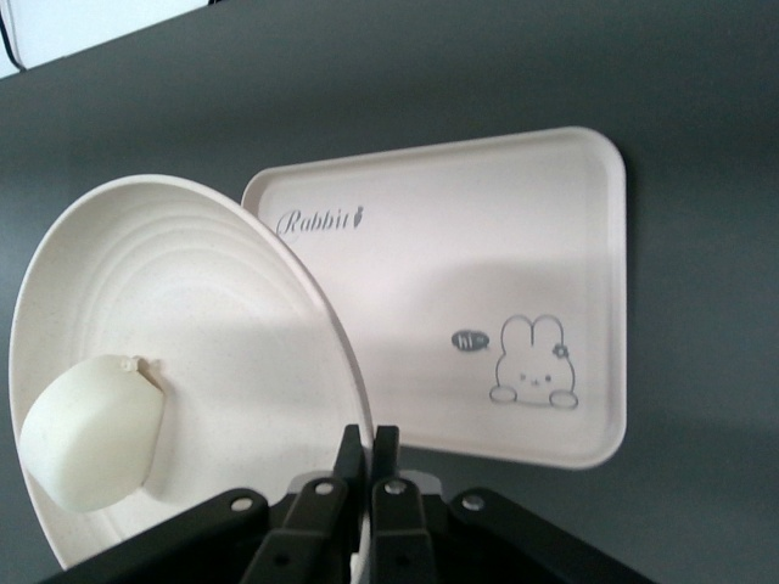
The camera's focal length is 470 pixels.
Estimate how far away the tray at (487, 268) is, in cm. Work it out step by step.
Real size ≈ 22.7 cm
Opposite edges: (428, 147), (470, 453)
Size in pixels = sqrt((470 - 428)^2 + (453 - 147)^2) = 309 px
Depth = focal length * real size / size in pixels = 470 * 22.7 / 309 = 34.5 cm
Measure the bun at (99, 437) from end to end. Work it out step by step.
Real size ≈ 5.9 cm
Opposite edges: (57, 379), (137, 489)
Size in pixels = sqrt((137 - 57)^2 + (489 - 379)^2) = 136 px
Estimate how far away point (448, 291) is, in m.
0.345
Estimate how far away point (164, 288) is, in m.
0.192
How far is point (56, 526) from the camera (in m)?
0.212
